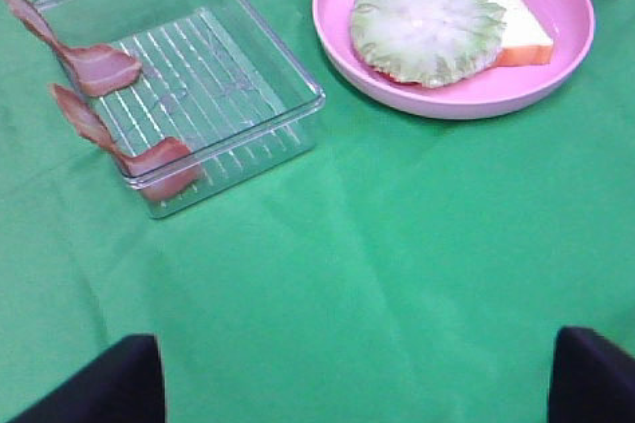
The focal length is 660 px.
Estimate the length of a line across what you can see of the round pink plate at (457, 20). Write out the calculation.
True size ≈ 20.7 cm
Endpoints: (314, 20), (594, 20)
Apparent size = 594 − 314 = 280 px
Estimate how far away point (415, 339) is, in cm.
37.3
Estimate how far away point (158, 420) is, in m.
0.116
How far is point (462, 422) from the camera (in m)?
0.349
